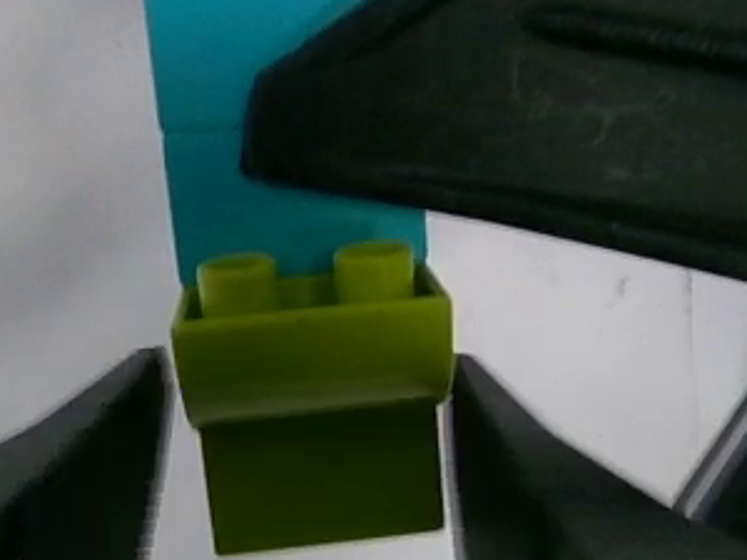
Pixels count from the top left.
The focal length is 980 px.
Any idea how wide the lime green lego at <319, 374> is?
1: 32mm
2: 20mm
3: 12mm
1
